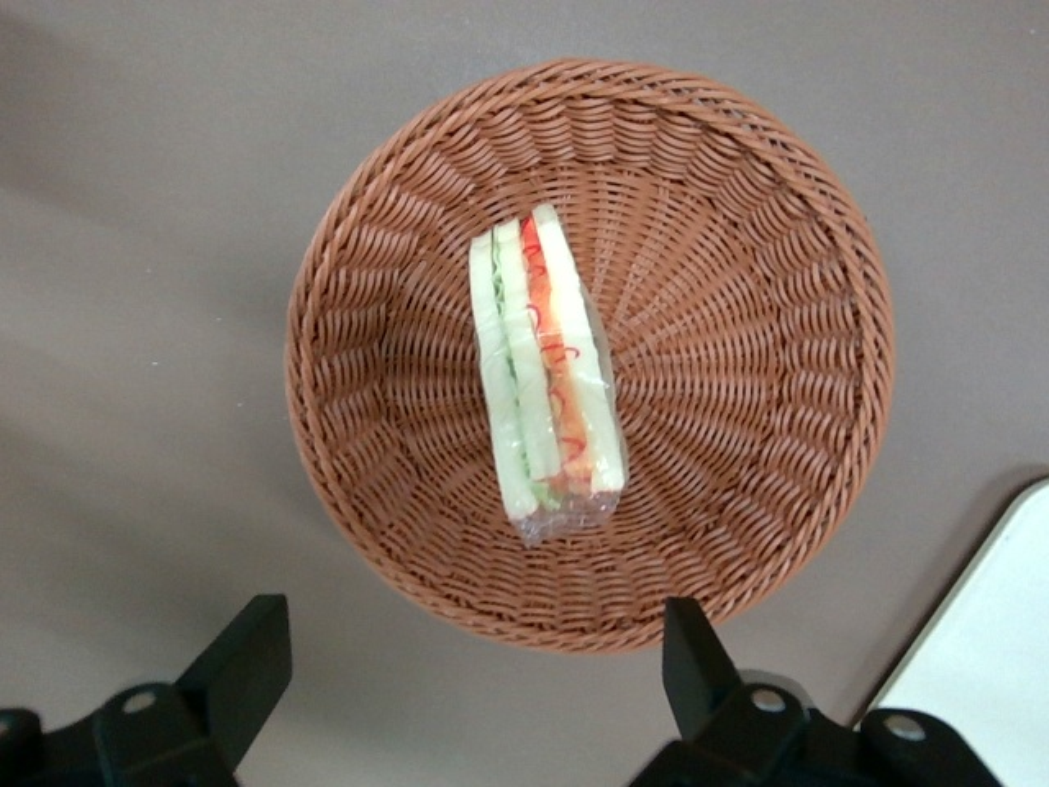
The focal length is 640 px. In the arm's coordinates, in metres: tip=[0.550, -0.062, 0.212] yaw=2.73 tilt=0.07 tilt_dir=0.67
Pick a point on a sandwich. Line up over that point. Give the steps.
Sandwich: at (546, 374)
Where the gripper would land: (502, 489)
Error right in the image ≈ 0.016 m
Error up in the image ≈ 0.040 m
Image right, in the arm's axes = (cos(yaw), sin(yaw)) = (cos(2.73), sin(2.73)) = (-0.916, 0.400)
Image up, in the arm's axes = (-sin(yaw), cos(yaw)) = (-0.400, -0.916)
Move = error right × image right + error up × image up = 0.016 × (-0.916, 0.400) + 0.040 × (-0.400, -0.916) = (-0.031, -0.030) m
Target = tip + move = (0.550, -0.062) + (-0.031, -0.030) = (0.519, -0.092) m
Distance to move = √((-0.031)² + (-0.030)²) = 0.043 m
Lined up already (within 0.02 m)? 0.043 ≥ 0.02, so no
